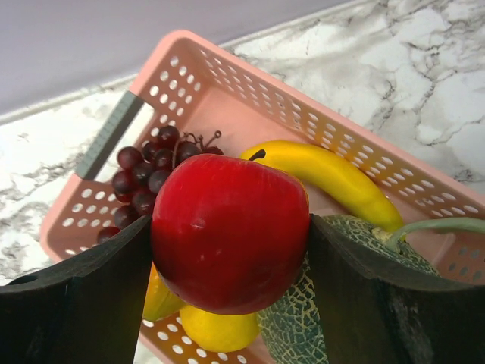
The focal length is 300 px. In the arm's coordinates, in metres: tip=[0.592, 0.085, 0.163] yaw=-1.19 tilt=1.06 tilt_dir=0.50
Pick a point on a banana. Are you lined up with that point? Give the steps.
Banana: at (333, 177)
Spot straight below the gripper: (232, 222)
Gap right in the image ≈ 0.058 m
Gap up in the image ≈ 0.040 m
Image right, in the arm's axes = (cos(yaw), sin(yaw)) = (cos(-1.19), sin(-1.19)) = (0.372, -0.928)
Image up, in the arm's axes = (-sin(yaw), cos(yaw)) = (0.928, 0.372)
Move = gap right * image right + gap up * image up = 0.058 * (0.372, -0.928) + 0.040 * (0.928, 0.372) = (0.059, -0.039) m
New position = tip + move = (0.592, 0.085) + (0.059, -0.039) = (0.651, 0.046) m
Distance to move = sqrt(0.059^2 + (-0.039)^2) = 0.071 m
Lined up (within 0.02 m)? 0.071 >= 0.02, so no
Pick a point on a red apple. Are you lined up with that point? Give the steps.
Red apple: at (226, 232)
Spot straight below the gripper: (232, 222)
Gap right in the image ≈ 0.008 m (as if seen from straight overhead; perspective puts the point's pixel left of the landing spot)
Gap up in the image ≈ -0.005 m
Image right, in the arm's axes = (cos(yaw), sin(yaw)) = (cos(-1.19), sin(-1.19)) = (0.372, -0.928)
Image up, in the arm's axes = (-sin(yaw), cos(yaw)) = (0.928, 0.372)
Move = gap right * image right + gap up * image up = 0.008 * (0.372, -0.928) + (-0.005) * (0.928, 0.372) = (-0.002, -0.009) m
New position = tip + move = (0.592, 0.085) + (-0.002, -0.009) = (0.590, 0.076) m
Distance to move = sqrt((-0.002)^2 + (-0.009)^2) = 0.009 m
Lined up (within 0.02 m)? 0.009 < 0.02, so yes
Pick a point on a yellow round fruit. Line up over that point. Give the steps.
Yellow round fruit: at (216, 331)
Spot straight below the gripper: (232, 222)
Gap right in the image ≈ -0.030 m
Gap up in the image ≈ -0.072 m
Image right, in the arm's axes = (cos(yaw), sin(yaw)) = (cos(-1.19), sin(-1.19)) = (0.372, -0.928)
Image up, in the arm's axes = (-sin(yaw), cos(yaw)) = (0.928, 0.372)
Move = gap right * image right + gap up * image up = -0.030 * (0.372, -0.928) + (-0.072) * (0.928, 0.372) = (-0.078, 0.001) m
New position = tip + move = (0.592, 0.085) + (-0.078, 0.001) = (0.514, 0.086) m
Distance to move = sqrt((-0.078)^2 + 0.001^2) = 0.078 m
Lined up to begin with (within 0.02 m)? 0.078 >= 0.02, so no
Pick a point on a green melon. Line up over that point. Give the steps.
Green melon: at (304, 318)
Spot straight below the gripper: (232, 222)
Gap right in the image ≈ 0.033 m
Gap up in the image ≈ -0.050 m
Image right, in the arm's axes = (cos(yaw), sin(yaw)) = (cos(-1.19), sin(-1.19)) = (0.372, -0.928)
Image up, in the arm's axes = (-sin(yaw), cos(yaw)) = (0.928, 0.372)
Move = gap right * image right + gap up * image up = 0.033 * (0.372, -0.928) + (-0.050) * (0.928, 0.372) = (-0.034, -0.049) m
New position = tip + move = (0.592, 0.085) + (-0.034, -0.049) = (0.558, 0.036) m
Distance to move = sqrt((-0.034)^2 + (-0.049)^2) = 0.060 m
Lined up to begin with (within 0.02 m)? 0.060 >= 0.02, so no
